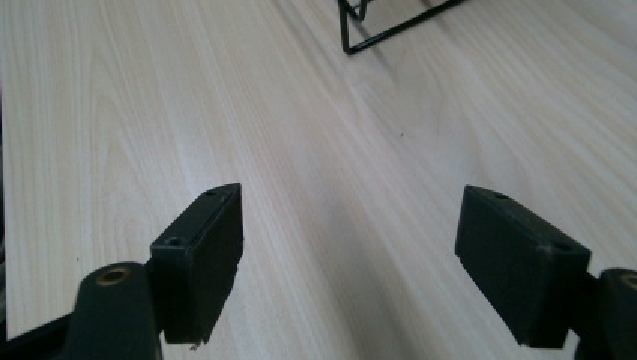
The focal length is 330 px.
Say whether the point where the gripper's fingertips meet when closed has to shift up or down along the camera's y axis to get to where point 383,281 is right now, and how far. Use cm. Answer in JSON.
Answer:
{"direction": "down", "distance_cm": 3.8}

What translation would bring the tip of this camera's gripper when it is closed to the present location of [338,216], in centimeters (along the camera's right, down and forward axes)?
(0.2, 1.0, 5.1)

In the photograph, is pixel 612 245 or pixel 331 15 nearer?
pixel 612 245

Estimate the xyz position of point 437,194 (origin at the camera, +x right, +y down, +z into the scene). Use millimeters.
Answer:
(59, 7, 160)

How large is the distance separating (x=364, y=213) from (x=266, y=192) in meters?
0.052

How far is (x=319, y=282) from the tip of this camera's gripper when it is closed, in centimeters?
5.7

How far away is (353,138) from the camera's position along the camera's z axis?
178 millimetres

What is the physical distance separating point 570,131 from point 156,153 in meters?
0.224

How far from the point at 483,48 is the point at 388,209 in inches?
4.47

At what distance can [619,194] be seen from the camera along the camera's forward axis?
150 mm

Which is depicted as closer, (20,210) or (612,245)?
(612,245)

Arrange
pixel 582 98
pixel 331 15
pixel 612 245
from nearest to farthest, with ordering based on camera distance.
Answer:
pixel 612 245, pixel 582 98, pixel 331 15

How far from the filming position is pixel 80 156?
0.649 feet

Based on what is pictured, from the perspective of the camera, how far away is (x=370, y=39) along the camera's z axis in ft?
0.651

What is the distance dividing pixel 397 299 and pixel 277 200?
0.248 feet

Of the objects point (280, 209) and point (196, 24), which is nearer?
point (280, 209)

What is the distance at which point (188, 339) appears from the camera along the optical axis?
71mm

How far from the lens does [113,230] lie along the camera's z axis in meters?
0.176

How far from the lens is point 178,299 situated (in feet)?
0.223

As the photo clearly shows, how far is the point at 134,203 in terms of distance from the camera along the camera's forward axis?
18.1 centimetres

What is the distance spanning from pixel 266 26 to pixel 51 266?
190mm

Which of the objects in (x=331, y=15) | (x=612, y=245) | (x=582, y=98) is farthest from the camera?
(x=331, y=15)

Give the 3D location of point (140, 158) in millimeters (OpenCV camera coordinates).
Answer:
(-104, -13, 191)

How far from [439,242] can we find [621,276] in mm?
91

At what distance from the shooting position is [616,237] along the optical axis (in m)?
0.143

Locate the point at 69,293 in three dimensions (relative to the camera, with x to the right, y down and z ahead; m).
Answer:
(-0.127, 0.058, 0.166)

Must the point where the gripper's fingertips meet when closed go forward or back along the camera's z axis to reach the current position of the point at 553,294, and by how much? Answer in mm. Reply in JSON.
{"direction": "back", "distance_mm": 46}
